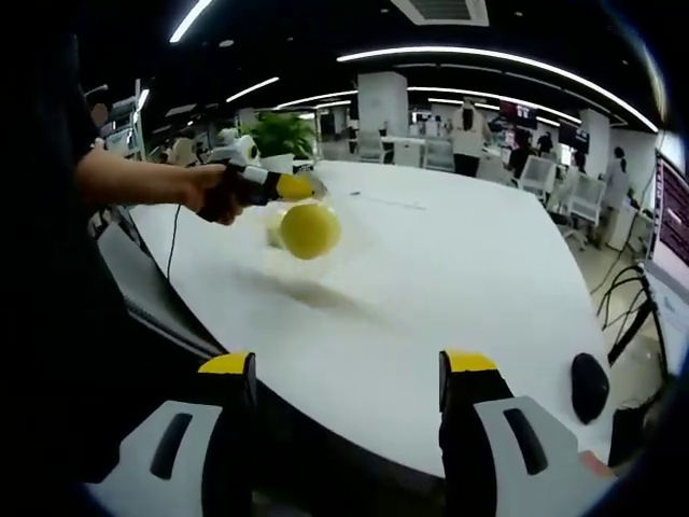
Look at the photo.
Prompt: Estimate, in the real 3D scene, the distance from point x=270, y=83 to point x=497, y=344. I need it in millimetres.
Response: 6020

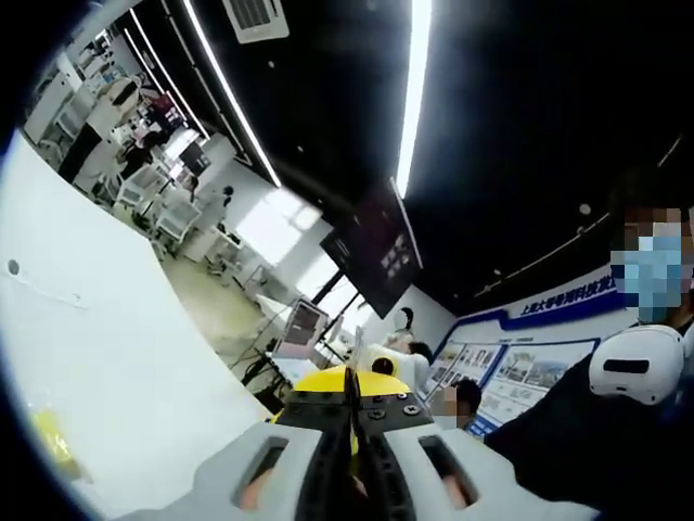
Prompt: Estimate, in the real 3D scene, the distance from point x=285, y=230 to point x=189, y=399. I need it in millimetres.
Response: 5161

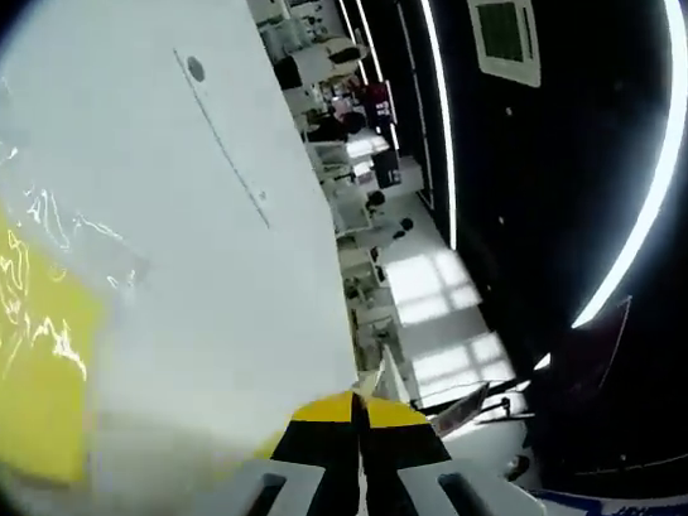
Prompt: Estimate, in the real 3D scene, the distance from point x=470, y=86 to point x=188, y=133. I need it in millimetres.
Response: 3775

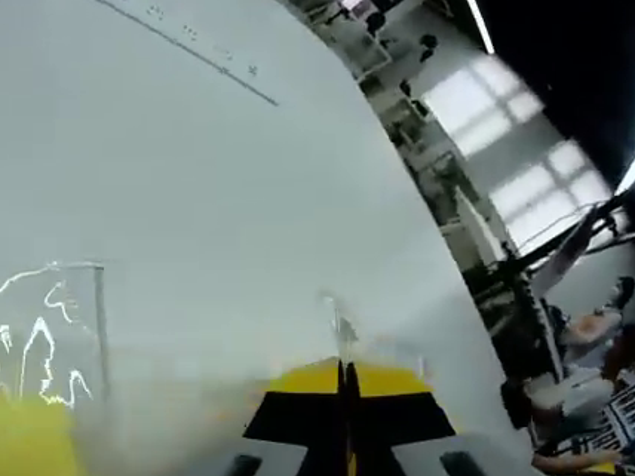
Prompt: Estimate, in the real 3D scene, the distance from point x=126, y=337 to point x=300, y=329. I need it in millimetres.
Response: 100

